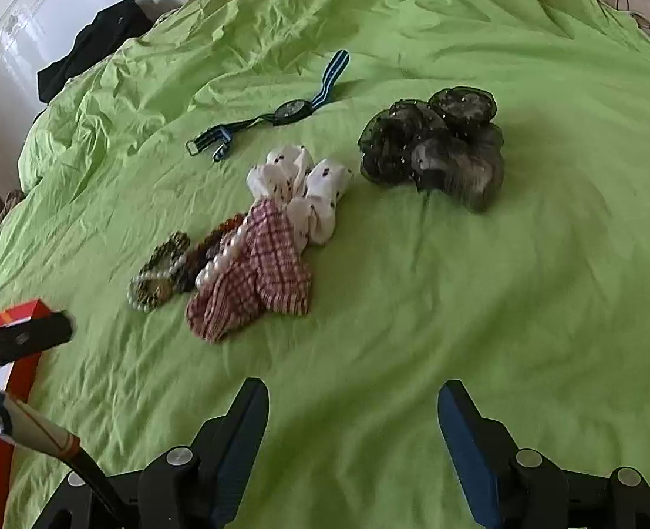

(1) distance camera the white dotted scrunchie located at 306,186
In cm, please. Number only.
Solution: 24.9
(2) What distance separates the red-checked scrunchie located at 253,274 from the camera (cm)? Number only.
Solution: 20.5
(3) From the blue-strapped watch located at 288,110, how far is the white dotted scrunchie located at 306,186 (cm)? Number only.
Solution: 18.5
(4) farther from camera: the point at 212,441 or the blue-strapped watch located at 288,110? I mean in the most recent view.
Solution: blue-strapped watch located at 288,110
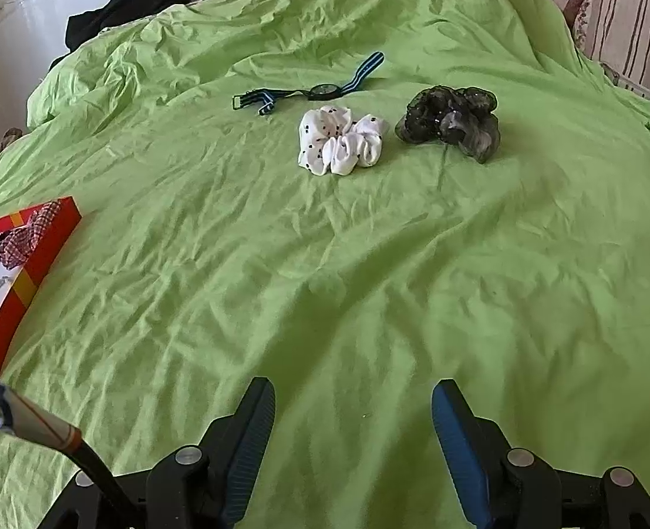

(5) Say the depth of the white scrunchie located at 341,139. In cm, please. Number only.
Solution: 30.9
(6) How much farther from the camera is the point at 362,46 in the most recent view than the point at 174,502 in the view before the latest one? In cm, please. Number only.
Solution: 44.0
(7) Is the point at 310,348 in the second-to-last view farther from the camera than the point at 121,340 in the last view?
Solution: nope
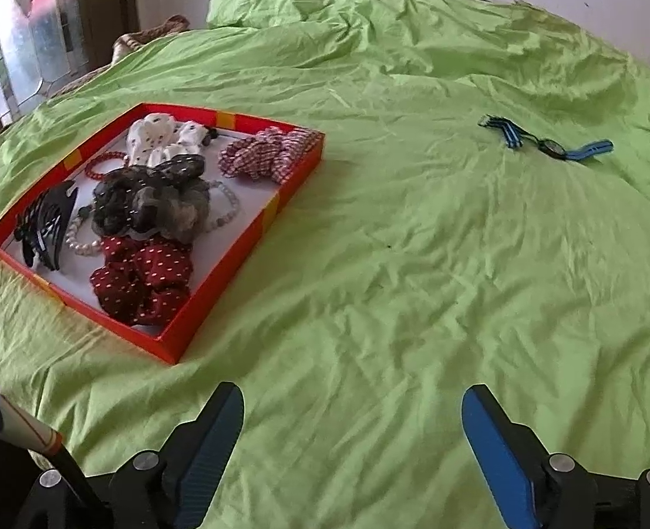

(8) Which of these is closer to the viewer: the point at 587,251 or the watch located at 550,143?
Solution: point at 587,251
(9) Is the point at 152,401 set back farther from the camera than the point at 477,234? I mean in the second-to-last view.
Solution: nope
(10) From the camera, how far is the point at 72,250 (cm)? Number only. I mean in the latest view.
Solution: 25.9
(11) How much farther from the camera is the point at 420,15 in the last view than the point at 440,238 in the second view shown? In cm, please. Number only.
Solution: 28.5
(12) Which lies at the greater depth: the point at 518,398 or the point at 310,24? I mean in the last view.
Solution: point at 310,24
